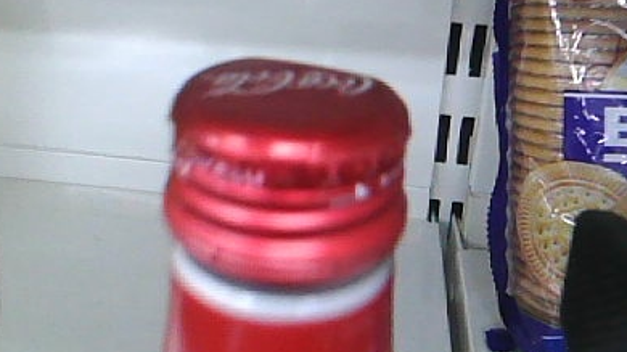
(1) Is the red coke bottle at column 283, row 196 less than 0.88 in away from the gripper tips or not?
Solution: No.
